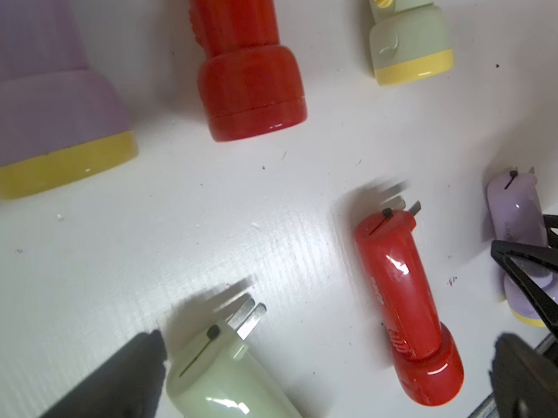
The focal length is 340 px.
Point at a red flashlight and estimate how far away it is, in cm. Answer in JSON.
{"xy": [428, 363], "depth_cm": 21.6}
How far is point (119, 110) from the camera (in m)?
0.122
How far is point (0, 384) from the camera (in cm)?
14.0
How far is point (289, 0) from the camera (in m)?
0.182
